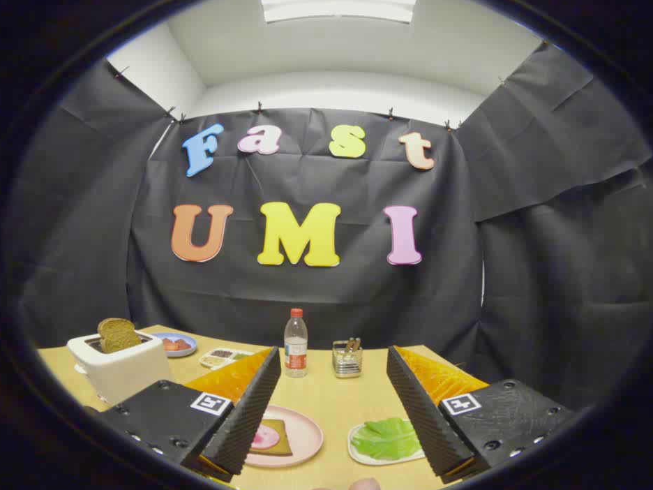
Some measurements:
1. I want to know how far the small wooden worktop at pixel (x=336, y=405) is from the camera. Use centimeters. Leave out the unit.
37.4
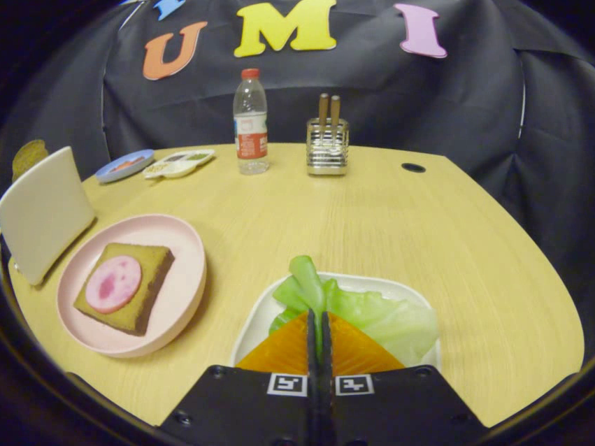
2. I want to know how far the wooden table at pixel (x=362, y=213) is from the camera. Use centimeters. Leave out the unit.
31.0
